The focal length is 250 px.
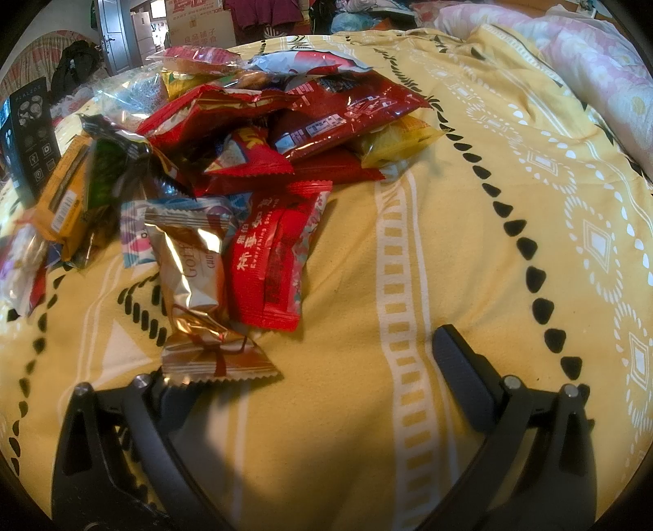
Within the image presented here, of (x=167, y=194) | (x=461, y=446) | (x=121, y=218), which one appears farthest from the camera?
(x=167, y=194)

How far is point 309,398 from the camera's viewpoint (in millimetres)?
82

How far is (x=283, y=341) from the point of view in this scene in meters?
0.095

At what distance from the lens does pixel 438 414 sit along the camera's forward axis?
0.249 feet

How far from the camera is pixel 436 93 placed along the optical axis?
0.848 ft

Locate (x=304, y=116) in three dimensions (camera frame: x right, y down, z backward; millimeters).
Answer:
(-12, -93, -143)

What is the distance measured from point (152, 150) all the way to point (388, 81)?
0.527 ft

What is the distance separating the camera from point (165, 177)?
0.375 feet

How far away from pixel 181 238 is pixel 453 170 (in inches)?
6.95

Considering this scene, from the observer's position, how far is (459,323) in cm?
9.9

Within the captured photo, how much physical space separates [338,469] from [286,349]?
5.2 centimetres

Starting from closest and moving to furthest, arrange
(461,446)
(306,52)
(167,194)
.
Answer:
1. (461,446)
2. (167,194)
3. (306,52)

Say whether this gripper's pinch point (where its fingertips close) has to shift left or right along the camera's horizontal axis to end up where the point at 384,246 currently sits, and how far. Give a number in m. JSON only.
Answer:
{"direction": "right", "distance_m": 0.028}

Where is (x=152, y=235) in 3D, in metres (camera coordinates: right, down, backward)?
(-0.074, -0.010, -0.091)

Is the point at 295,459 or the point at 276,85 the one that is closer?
the point at 295,459

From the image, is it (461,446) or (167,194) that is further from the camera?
(167,194)

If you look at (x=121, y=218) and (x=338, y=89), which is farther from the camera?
(x=338, y=89)

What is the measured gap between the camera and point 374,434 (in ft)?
0.240

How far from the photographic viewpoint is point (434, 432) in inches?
2.81

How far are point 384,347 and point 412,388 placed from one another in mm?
21

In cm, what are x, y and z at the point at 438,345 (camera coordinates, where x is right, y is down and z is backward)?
(4.7, 3.5, -9.1)

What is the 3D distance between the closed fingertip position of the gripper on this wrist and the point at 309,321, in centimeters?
3.2

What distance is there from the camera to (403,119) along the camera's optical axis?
140 mm

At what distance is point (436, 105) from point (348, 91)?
15.2 cm

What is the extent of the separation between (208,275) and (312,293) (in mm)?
44

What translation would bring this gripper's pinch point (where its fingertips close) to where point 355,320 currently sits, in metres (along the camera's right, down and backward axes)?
(0.012, -0.012, 0.029)

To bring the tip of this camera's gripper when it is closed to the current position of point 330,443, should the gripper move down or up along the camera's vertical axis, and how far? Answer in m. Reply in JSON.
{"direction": "down", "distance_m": 0.029}
